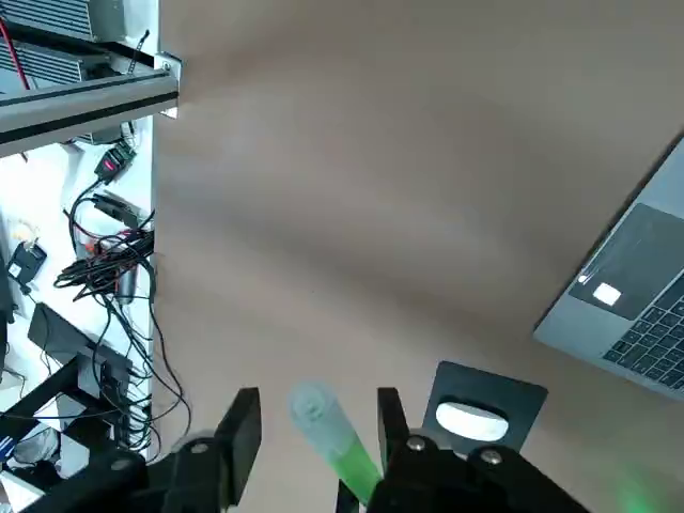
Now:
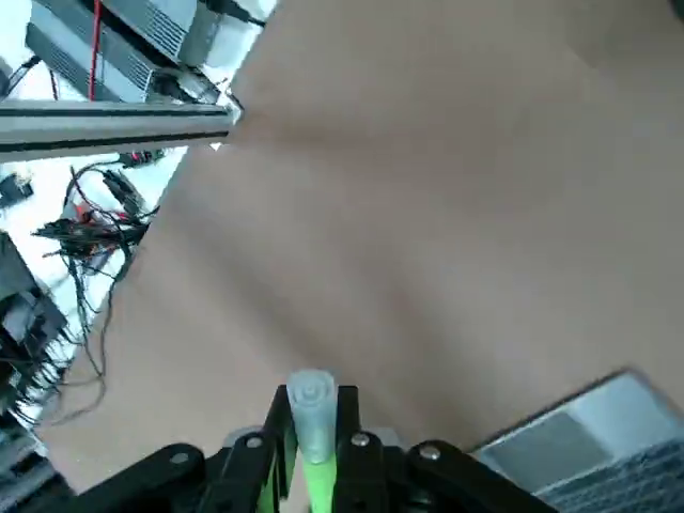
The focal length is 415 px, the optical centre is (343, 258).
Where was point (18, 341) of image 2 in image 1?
[97, 395]
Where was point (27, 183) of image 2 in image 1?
[35, 244]
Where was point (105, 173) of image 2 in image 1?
[93, 199]
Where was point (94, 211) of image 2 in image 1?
[101, 241]
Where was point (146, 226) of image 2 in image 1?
[152, 231]
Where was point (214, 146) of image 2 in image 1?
[171, 114]
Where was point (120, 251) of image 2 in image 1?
[141, 267]
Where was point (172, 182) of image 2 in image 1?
[154, 173]
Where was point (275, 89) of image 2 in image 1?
[200, 22]
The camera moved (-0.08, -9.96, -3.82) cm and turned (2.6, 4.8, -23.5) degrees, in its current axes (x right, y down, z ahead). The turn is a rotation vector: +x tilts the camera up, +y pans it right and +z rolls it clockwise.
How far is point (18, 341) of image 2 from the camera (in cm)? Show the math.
Match in image 1: (97, 395)
Lens distortion: small
With the camera's turn undone = (97, 395) rotated by (-2.6, -4.8, 23.5) degrees = (4, 299)
Parallax in y = 299 - 341 = -42 px
Pixels from centre = 299 - 258 = 41 px
Depth = (focal length * move down - pixels from centre * move ahead) / parallax = (415 * (-9.96) - 41 * (-3.82)) / (-42) = (-4133.4 - (-156.62)) / (-42) = -3976.78 / (-42) = 94.7 cm
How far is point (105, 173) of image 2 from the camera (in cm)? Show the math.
Match in image 1: (93, 199)
Lens distortion: small
With the camera's turn undone = (93, 199) rotated by (-2.6, -4.8, 23.5) degrees = (90, 109)
Parallax in y = 109 - 173 = -64 px
Pixels from centre = 109 - 258 = -149 px
Depth = (focal length * move down - pixels from centre * move ahead) / parallax = (415 * (-9.96) - (-149) * (-3.82)) / (-64) = (-4133.4 - 569.18) / (-64) = -4702.58 / (-64) = 73.5 cm
